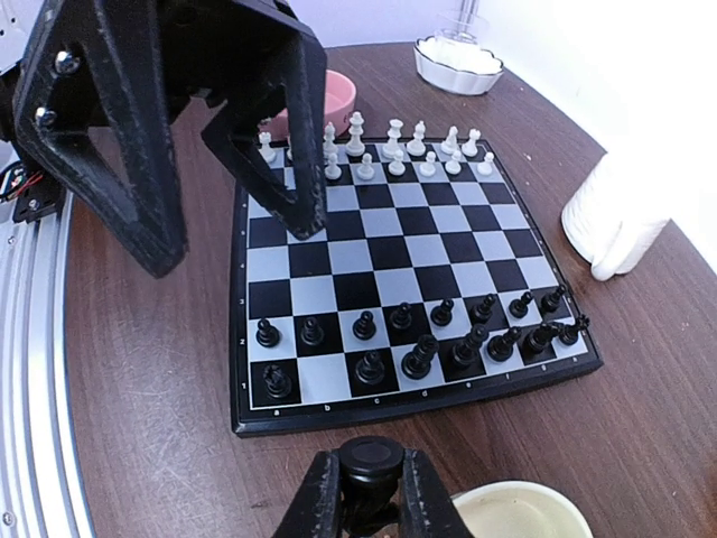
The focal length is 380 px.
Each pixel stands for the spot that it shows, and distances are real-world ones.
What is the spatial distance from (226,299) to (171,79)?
0.625 feet

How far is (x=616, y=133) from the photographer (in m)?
0.48

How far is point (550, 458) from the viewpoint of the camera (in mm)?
227

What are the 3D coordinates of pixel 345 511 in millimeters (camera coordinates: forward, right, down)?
(84, -5, 63)

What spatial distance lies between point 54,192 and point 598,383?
56.4cm

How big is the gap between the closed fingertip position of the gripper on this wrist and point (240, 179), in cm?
12.2

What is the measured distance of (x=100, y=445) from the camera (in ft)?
0.66

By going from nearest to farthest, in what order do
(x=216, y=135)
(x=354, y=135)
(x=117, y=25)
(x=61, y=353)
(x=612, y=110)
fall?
(x=117, y=25) → (x=216, y=135) → (x=61, y=353) → (x=354, y=135) → (x=612, y=110)

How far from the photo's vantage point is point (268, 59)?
13.5 centimetres

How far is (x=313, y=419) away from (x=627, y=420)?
253 mm

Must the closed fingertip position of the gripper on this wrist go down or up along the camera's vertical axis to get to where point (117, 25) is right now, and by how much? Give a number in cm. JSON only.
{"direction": "up", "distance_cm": 10.9}

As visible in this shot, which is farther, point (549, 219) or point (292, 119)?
point (549, 219)

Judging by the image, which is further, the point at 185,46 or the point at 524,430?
the point at 524,430

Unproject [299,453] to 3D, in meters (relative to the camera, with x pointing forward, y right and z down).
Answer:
(0.220, -0.041, 0.119)

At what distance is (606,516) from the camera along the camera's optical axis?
0.20 metres

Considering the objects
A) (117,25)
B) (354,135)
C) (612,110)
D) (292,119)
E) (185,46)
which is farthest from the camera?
(612,110)

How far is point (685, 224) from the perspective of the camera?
411 millimetres

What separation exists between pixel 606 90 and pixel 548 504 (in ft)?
1.88

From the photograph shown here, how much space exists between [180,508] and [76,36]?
248 millimetres

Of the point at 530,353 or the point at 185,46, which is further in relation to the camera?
the point at 530,353

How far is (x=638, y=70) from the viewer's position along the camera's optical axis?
0.40 meters

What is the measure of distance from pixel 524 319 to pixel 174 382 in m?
0.26

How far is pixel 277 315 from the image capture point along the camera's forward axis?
259 mm

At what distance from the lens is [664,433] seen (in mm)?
237

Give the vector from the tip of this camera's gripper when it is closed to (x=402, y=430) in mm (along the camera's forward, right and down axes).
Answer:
(144, 24, 55)

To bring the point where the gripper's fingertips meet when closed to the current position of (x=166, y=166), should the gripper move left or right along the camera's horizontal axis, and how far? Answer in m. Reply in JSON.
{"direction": "left", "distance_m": 0.046}

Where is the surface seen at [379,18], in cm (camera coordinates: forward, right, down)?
(62.2, 2.9, -47.4)
